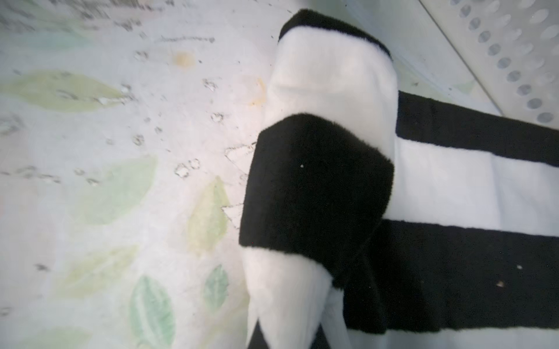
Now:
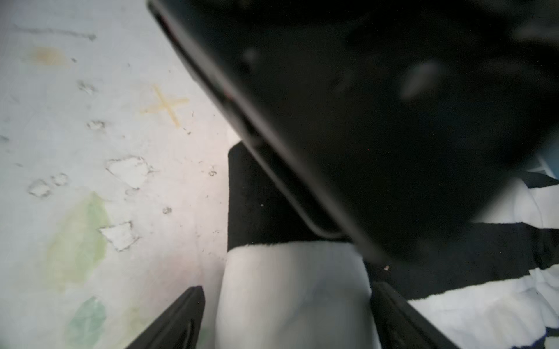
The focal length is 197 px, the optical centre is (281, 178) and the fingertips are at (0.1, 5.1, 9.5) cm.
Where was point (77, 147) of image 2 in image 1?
[205, 136]
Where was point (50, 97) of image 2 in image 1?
[185, 94]
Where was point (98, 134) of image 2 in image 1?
[218, 125]
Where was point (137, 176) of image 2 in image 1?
[248, 163]
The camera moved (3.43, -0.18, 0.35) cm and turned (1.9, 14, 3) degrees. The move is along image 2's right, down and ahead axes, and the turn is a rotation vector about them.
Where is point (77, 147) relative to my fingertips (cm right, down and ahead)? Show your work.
In image 1: (205, 136)
Lens distortion: small
Without the rotation = (205, 136) rotated by (-1.9, -14, -3) degrees = (141, 143)
Parallax in x = 141 − 77 = 64 px
Pixels from centre = 141 − 281 = -140 px
Depth = (focal length × move right − pixels from centre × move ahead) ÷ parallax = (197 × 3.43 − (-140) × 0.35) ÷ 64 = (675.71 − (-49)) ÷ 64 = 724.71 ÷ 64 = 11.3 cm
Right of the camera = (x − centre x) × depth ÷ focal length = (77 − 281) × 11.3 ÷ 197 = -11.7 cm
Down from the camera = (y − centre y) × depth ÷ focal length = (147 − 178) × 11.3 ÷ 197 = -1.8 cm
Offset = (right, down, depth) − fingertips = (-11.7, -1.8, 11.3) − (0.1, 5.1, 9.5) = (-11.8, -6.9, 1.8) cm
Would closing now pinch that exact spot? no
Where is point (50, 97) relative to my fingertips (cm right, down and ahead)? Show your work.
In image 1: (185, 94)
Lens distortion: small
Without the rotation = (185, 94) rotated by (-1.9, -14, -3) degrees = (113, 95)
Parallax in x = 113 − 50 = 63 px
Pixels from centre = 113 − 281 = -168 px
Depth = (focal length × move right − pixels from centre × move ahead) ÷ parallax = (197 × 3.43 − (-168) × 0.35) ÷ 63 = (675.71 − (-58.8)) ÷ 63 = 734.51 ÷ 63 = 11.7 cm
Right of the camera ≈ -13.8 cm
Down from the camera ≈ -4.5 cm
Offset = (right, down, depth) − fingertips = (-13.8, -4.5, 11.7) − (0.1, 5.1, 9.5) = (-13.9, -9.6, 2.2) cm
Would closing now pinch that exact spot? no
